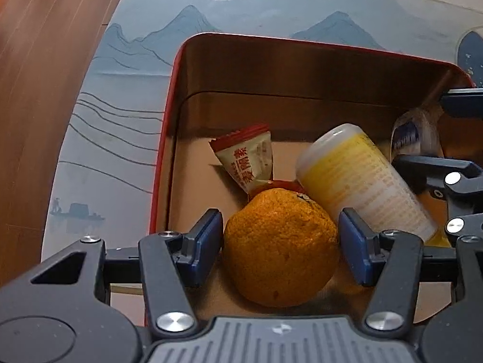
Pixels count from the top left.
[request] Let's figure out how wide the orange is. Reply in plain English.
[reply] Around 1.9 inches, I'd say.
[request] Give the depth of the orange relative to the camera. Reply in plain English.
[reply] About 5.2 inches.
